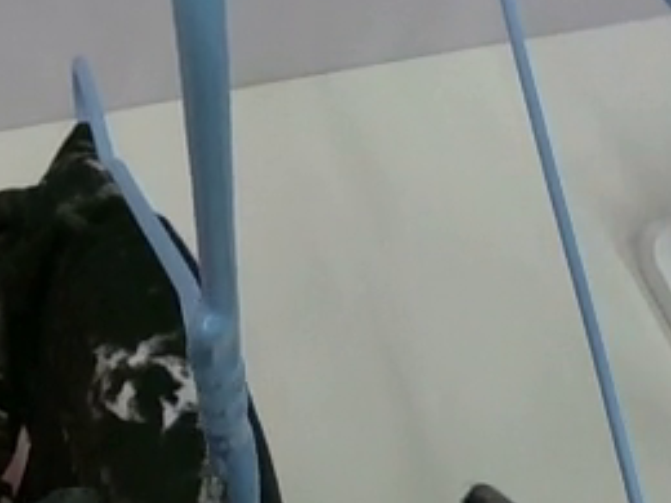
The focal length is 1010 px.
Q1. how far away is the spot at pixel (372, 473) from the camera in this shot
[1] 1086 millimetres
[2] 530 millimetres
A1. [2] 530 millimetres

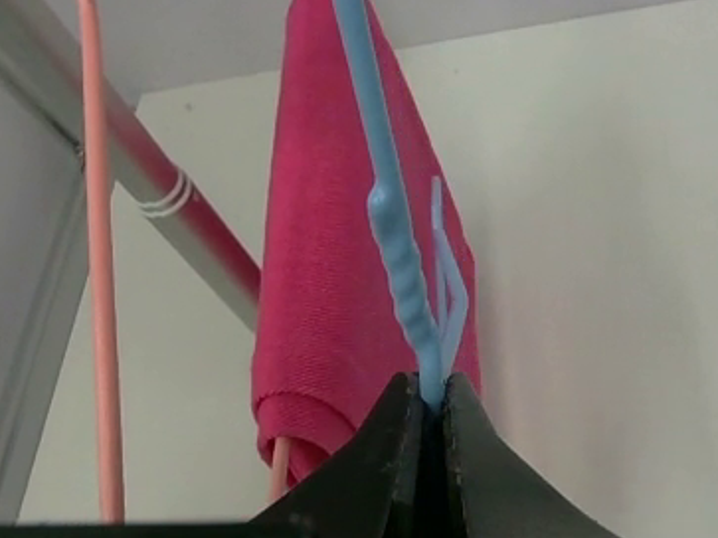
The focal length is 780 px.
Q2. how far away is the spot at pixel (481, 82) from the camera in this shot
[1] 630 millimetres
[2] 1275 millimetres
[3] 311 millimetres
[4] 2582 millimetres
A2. [1] 630 millimetres

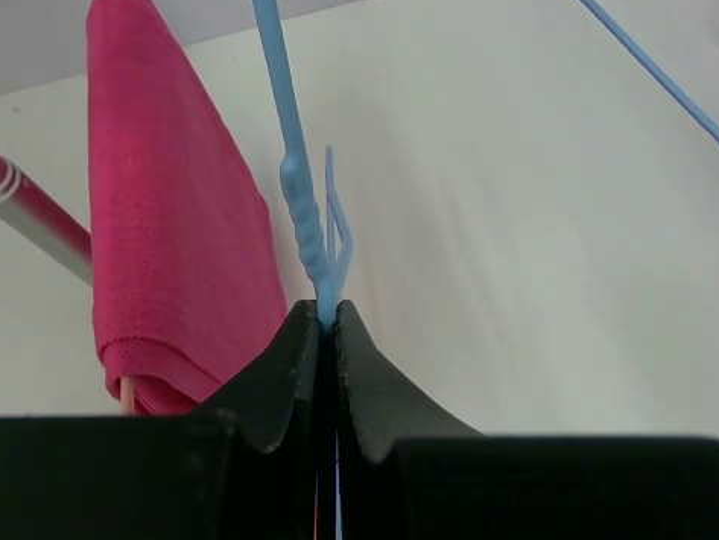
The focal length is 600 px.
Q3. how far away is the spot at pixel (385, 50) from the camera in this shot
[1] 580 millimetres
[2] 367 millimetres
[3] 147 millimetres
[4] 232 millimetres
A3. [1] 580 millimetres

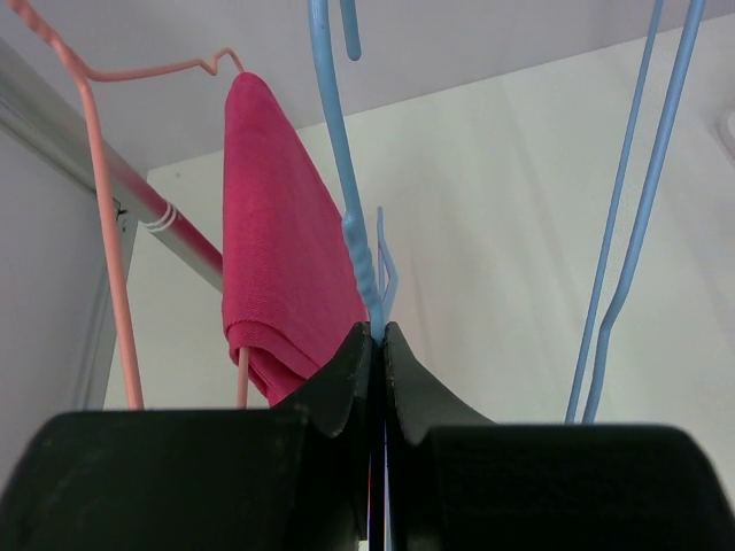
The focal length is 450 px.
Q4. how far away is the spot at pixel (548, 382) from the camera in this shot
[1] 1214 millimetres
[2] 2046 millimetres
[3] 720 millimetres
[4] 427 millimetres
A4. [4] 427 millimetres

